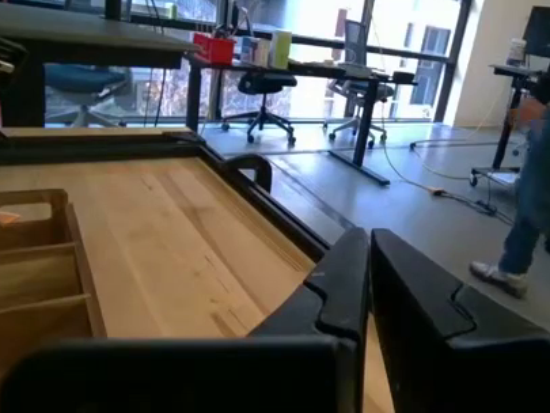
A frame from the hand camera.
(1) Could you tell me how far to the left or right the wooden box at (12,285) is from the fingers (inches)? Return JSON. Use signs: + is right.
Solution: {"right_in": -10.7}
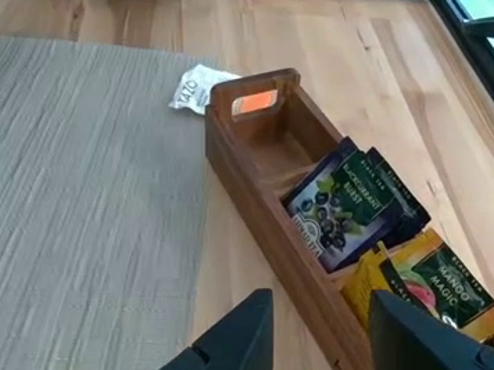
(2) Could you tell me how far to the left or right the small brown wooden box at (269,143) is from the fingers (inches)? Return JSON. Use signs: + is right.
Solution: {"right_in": -0.9}
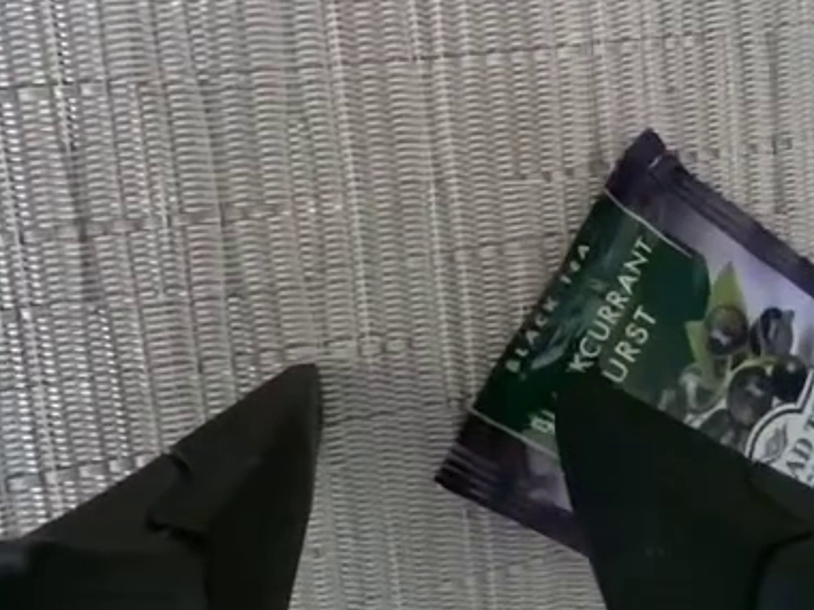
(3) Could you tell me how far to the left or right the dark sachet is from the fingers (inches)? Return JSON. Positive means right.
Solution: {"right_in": 1.6}
